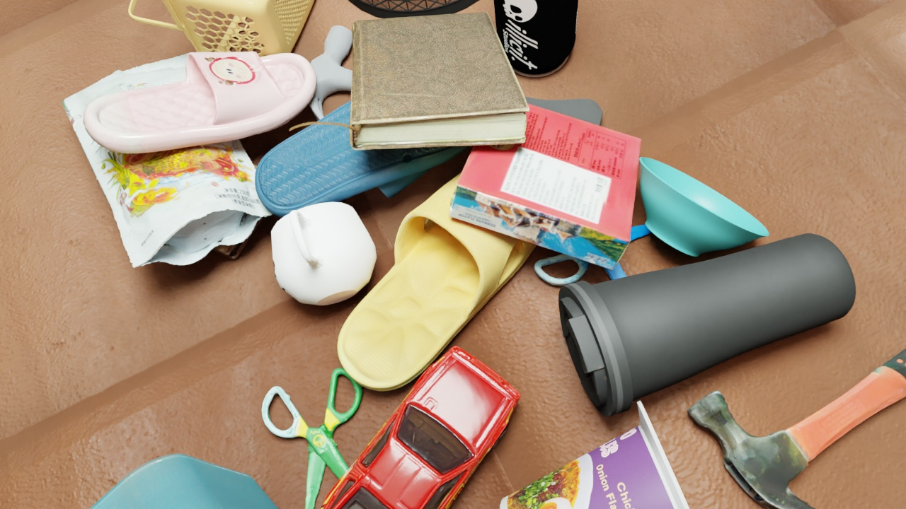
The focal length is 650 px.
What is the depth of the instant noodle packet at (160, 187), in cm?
64.1
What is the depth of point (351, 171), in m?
0.58
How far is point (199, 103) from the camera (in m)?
0.59
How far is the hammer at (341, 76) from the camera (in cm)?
66.1
